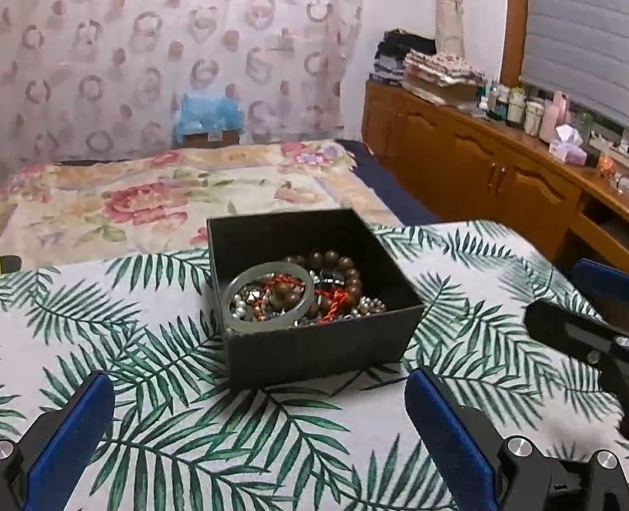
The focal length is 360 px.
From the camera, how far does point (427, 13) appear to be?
189.0 cm

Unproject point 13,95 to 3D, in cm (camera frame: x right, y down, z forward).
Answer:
(-158.8, -91.6, 132.0)

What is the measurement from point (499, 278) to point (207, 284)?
0.30 metres

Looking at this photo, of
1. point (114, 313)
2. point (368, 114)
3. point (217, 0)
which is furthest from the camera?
point (368, 114)

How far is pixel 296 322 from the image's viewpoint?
0.795 feet

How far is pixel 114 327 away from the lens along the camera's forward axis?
24.6cm

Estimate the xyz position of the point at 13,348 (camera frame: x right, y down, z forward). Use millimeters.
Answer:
(-235, 72, 206)

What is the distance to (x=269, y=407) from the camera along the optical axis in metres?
0.21

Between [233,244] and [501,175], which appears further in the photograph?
[501,175]

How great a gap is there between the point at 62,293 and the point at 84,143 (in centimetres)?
187.2

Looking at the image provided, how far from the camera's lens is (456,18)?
1659 millimetres

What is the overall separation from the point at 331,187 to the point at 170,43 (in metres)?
1.27

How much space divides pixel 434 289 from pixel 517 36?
190.2cm

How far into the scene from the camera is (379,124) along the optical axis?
2.09 metres

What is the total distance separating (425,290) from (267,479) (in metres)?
0.22

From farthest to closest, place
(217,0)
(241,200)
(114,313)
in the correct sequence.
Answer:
(217,0) > (241,200) > (114,313)

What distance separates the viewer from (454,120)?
1517 millimetres

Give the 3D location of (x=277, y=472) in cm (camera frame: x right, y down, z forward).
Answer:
(-1.7, 12.3, 17.9)

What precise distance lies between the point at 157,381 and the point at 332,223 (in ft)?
0.63

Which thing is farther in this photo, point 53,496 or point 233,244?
point 233,244

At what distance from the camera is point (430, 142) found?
1.71m

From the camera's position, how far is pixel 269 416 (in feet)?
0.68

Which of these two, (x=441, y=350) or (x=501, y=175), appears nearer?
(x=441, y=350)
